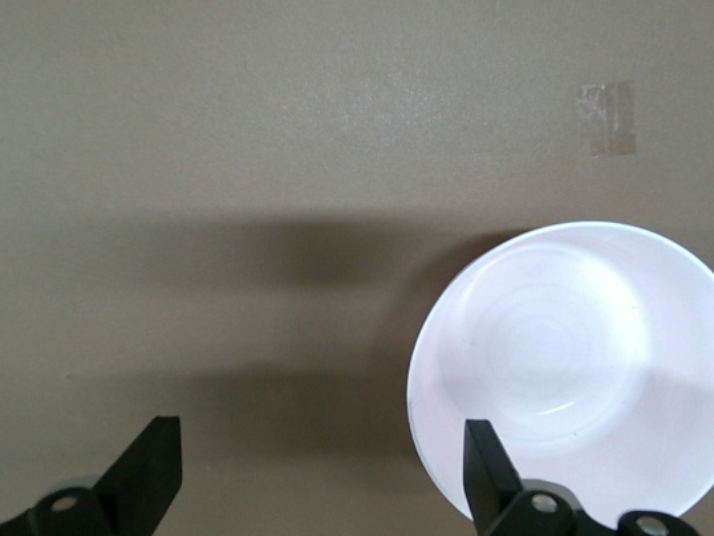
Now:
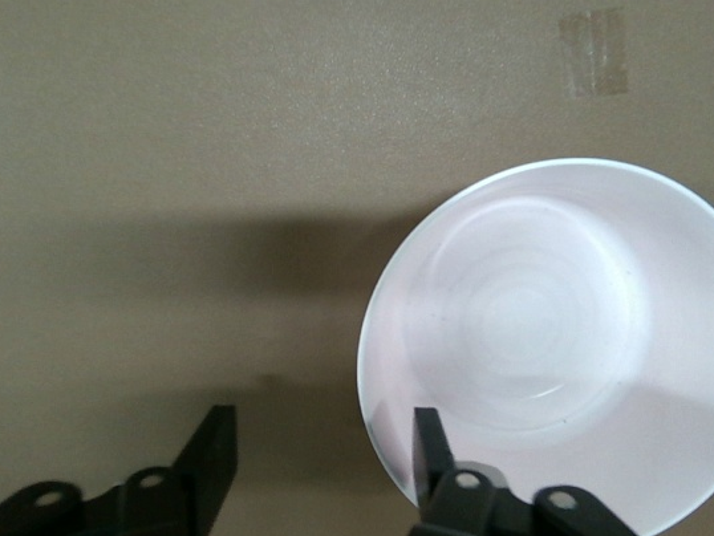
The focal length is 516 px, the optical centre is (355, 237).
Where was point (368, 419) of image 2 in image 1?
[413, 429]
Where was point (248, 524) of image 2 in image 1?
[296, 518]
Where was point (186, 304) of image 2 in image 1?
[249, 326]
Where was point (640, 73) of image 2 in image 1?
[647, 137]
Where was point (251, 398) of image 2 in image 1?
[303, 409]
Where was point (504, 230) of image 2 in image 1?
[527, 269]
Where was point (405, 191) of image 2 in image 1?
[442, 234]
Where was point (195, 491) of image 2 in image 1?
on the gripper
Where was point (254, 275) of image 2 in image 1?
[309, 303]
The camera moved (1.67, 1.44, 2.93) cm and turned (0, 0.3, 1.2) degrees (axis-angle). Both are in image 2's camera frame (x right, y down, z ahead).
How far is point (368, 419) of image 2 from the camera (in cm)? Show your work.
Same point in image 1: (413, 429)
Lens distortion: small
Without the rotation = (413, 429) rotated by (0, -0.3, -1.2) degrees = (414, 428)
Parallax in x = 414 - 368 = 46 px
Pixels from centre = 414 - 355 = 59 px
Depth = (focal length × move right - pixels from centre × move ahead) / parallax = (516 × 1.67 - 59 × 2.93) / 46 = (861.72 - 172.87) / 46 = 688.85 / 46 = 15.0 cm
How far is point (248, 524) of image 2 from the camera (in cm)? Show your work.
Same point in image 1: (296, 518)
Lens distortion: small
Without the rotation = (296, 518) rotated by (0, -0.3, -1.2) degrees = (299, 519)
Parallax in x = 299 - 248 = 51 px
Pixels from centre = 299 - 355 = -56 px
Depth = (focal length × move right - pixels from centre × move ahead) / parallax = (516 × 1.67 - (-56) × 2.93) / 51 = (861.72 - (-164.08)) / 51 = 1025.8 / 51 = 20.1 cm
